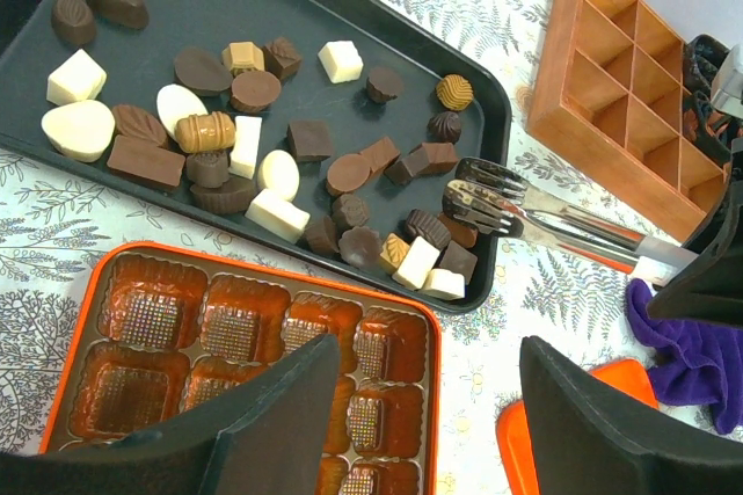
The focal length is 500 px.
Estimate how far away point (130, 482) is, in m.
0.049
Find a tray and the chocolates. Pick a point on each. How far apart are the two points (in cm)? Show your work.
Tray: pixel (165, 35), depth ≈ 32.6 cm
Chocolates: pixel (247, 144), depth ≈ 31.2 cm
Offset in the image plane ≈ 9.7 cm
Depth offset = 32.6 - 31.2 = 1.4 cm
Distance = √(offset in the image plane² + depth offset²) = √(9.7² + 1.4²) = 9.8 cm
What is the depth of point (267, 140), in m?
0.342
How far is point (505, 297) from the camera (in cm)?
41.7
